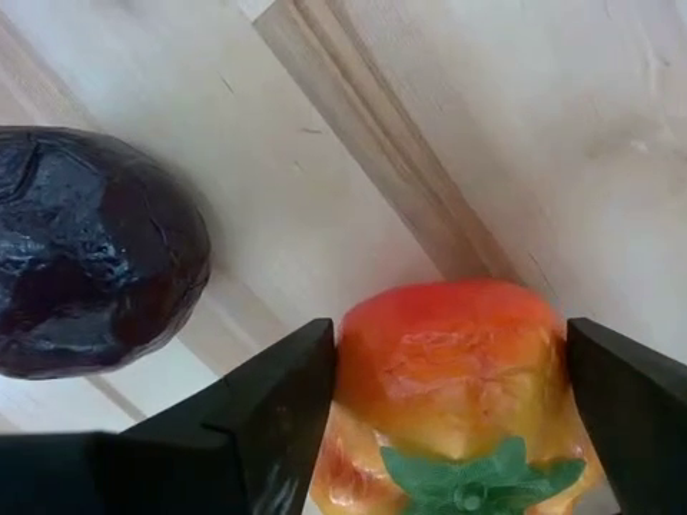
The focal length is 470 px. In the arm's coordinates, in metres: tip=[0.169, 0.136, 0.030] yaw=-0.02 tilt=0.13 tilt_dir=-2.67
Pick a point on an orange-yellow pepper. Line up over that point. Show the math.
Orange-yellow pepper: pixel (452, 379)
Going straight down, the gripper lands at: (450, 337)
Offset right in the picture ≈ 0.001 m
Offset up in the picture ≈ 0.000 m
Picture right, in the arm's axes = (cos(yaw), sin(yaw)) = (cos(-0.02), sin(-0.02)) = (1.000, -0.020)
Picture up, in the arm's axes = (-sin(yaw), cos(yaw)) = (0.020, 1.000)
Move = offset right × picture right + offset up × picture up = 0.001 × (1.000, -0.020) + 0.000 × (0.020, 1.000) = (0.001, 0.000) m
Goal = tip + move = (0.169, 0.136) + (0.001, 0.000) = (0.170, 0.136) m
Distance to move = √(0.001² + 0.000²) = 0.001 m
Already lined up (within 0.02 m)? 0.001 < 0.02, so yes
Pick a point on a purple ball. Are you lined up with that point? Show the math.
Purple ball: pixel (72, 251)
Going straight down, the gripper lands at: (450, 337)
Offset right in the picture ≈ -0.078 m
Offset up in the picture ≈ 0.023 m
Picture right, in the arm's axes = (cos(yaw), sin(yaw)) = (cos(-0.02), sin(-0.02)) = (1.000, -0.020)
Picture up, in the arm's axes = (-sin(yaw), cos(yaw)) = (0.020, 1.000)
Move = offset right × picture right + offset up × picture up = -0.078 × (1.000, -0.020) + 0.023 × (0.020, 1.000) = (-0.078, 0.025) m
Goal = tip + move = (0.169, 0.136) + (-0.078, 0.025) = (0.091, 0.161) m
Distance to move = √((-0.078)² + 0.025²) = 0.082 m
Lined up (within 0.02 m)? 0.082 ≥ 0.02, so no
